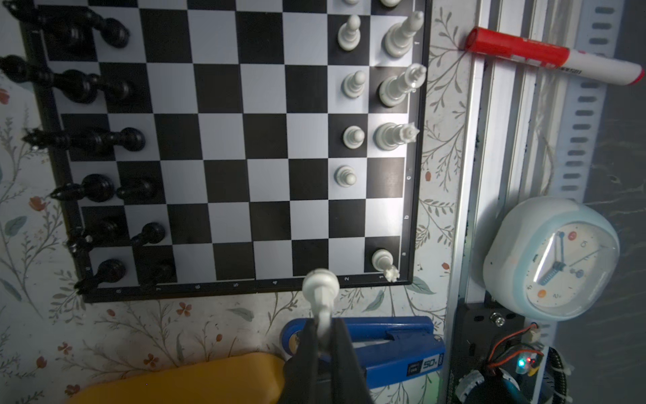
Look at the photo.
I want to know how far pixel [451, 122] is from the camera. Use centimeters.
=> ~20 cm.
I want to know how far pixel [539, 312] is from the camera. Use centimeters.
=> ~20 cm.
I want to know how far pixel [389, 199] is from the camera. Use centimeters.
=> ~19 cm.
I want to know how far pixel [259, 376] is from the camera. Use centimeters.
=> ~19 cm.
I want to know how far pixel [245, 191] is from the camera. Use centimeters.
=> ~18 cm.
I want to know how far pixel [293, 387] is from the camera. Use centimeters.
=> ~6 cm.
